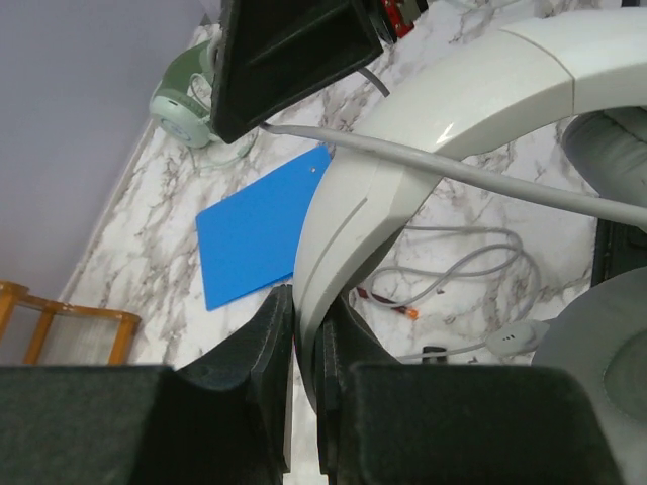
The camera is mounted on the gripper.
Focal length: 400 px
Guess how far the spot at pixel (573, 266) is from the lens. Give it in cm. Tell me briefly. From where the picture was taken, the spot at pixel (573, 266) is about 40.1 cm away.
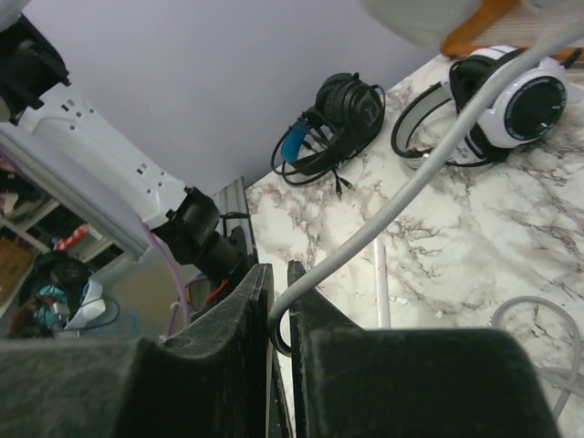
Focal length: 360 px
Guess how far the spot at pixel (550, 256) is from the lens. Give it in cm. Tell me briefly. From where the picture was taken, the spot at pixel (550, 256) is about 31.5 cm away.
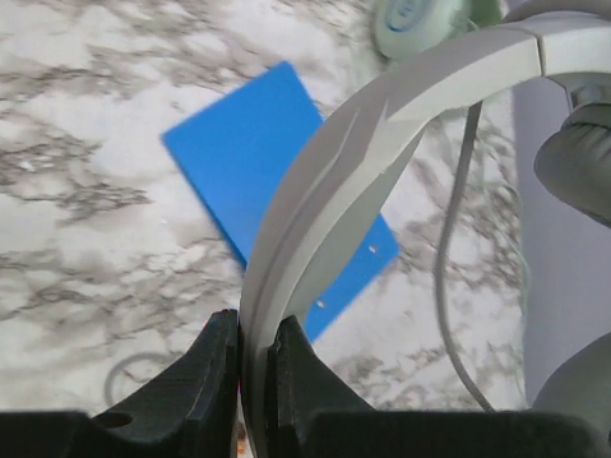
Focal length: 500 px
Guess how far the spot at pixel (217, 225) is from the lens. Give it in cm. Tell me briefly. From where the picture was taken, the spot at pixel (217, 225) is about 43.0 cm away.
